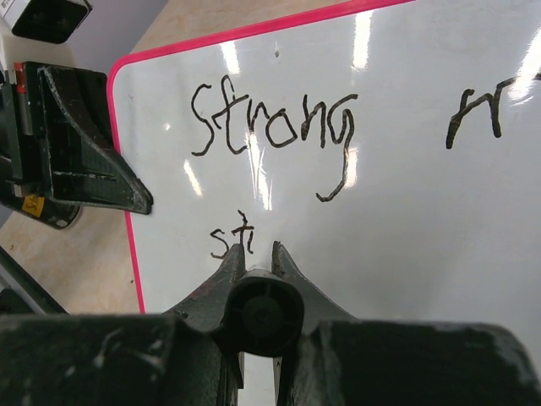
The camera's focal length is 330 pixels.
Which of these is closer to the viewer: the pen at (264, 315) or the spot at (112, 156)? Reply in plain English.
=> Comparing how far the pen at (264, 315) and the spot at (112, 156) are from the camera, the nearer is the pen at (264, 315).
